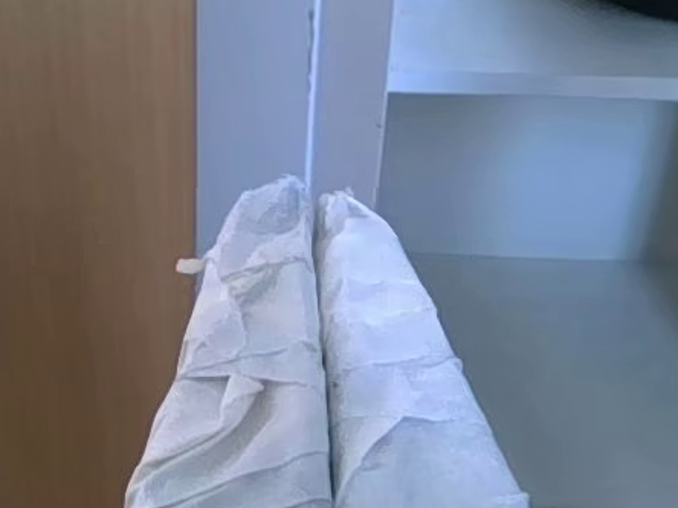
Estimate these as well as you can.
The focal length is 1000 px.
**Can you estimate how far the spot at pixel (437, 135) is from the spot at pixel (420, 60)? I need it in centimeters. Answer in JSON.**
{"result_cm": 45.6}

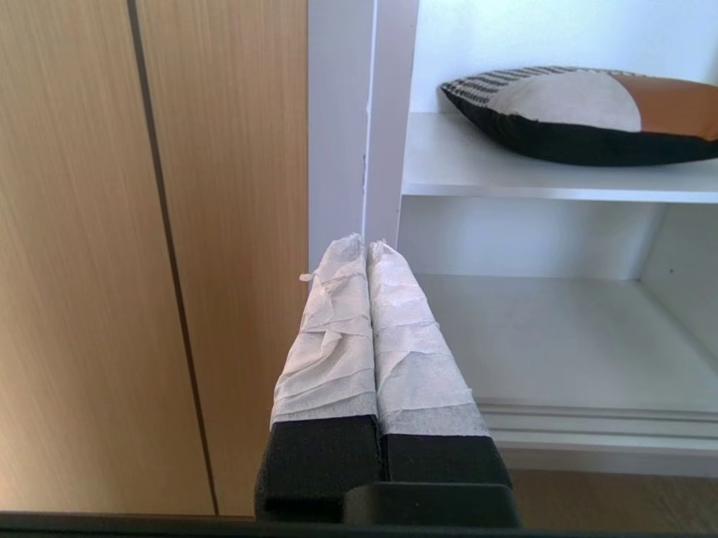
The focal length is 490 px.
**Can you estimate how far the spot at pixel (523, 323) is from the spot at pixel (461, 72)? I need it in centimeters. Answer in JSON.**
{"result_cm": 59.7}

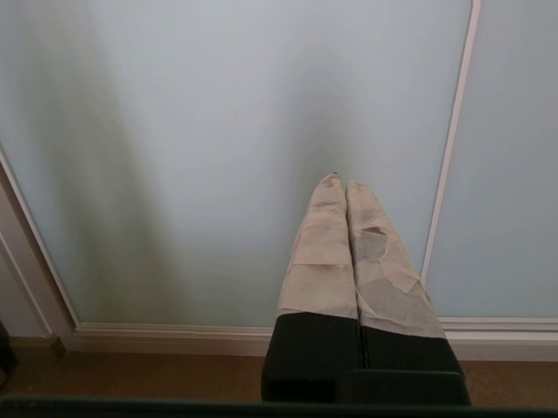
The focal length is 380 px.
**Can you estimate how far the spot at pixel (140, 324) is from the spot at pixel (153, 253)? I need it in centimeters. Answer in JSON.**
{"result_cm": 24.0}

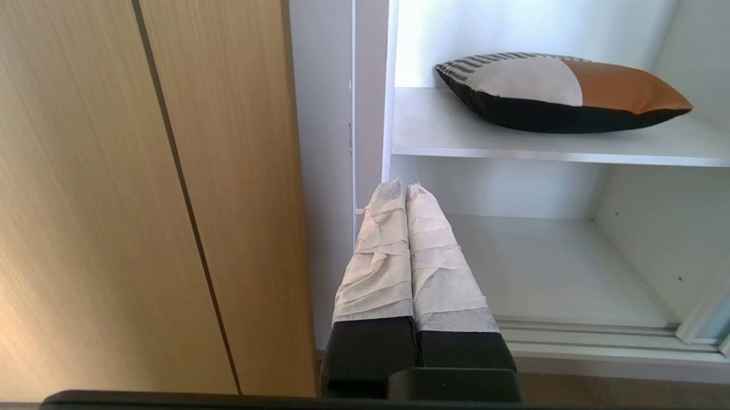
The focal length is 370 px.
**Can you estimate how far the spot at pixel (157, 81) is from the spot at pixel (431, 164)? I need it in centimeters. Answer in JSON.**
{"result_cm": 81.4}

